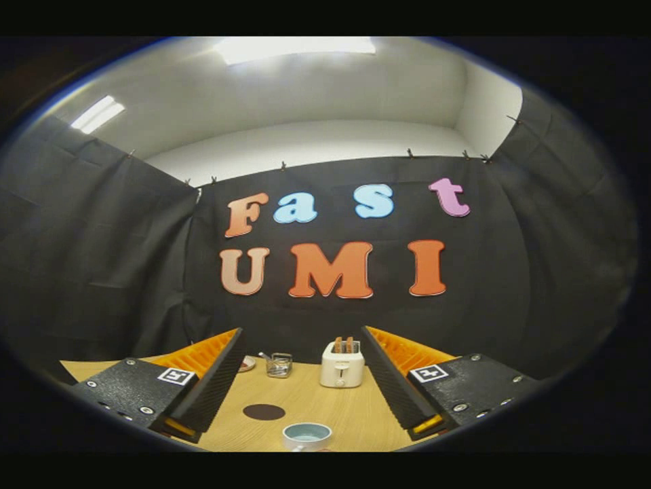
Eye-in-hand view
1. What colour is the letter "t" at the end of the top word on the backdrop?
Pinkish purple
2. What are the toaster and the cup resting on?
They are on a light wooden table.
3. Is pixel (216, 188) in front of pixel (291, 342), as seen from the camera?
No
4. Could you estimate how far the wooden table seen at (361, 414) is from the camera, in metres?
0.430m
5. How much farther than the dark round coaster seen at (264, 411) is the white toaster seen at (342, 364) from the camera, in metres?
0.183m
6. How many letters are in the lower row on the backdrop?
There are three letters in the lower row.
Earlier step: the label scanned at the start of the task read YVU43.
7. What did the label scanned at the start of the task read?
YVU43
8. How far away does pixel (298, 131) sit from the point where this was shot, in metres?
1.770m
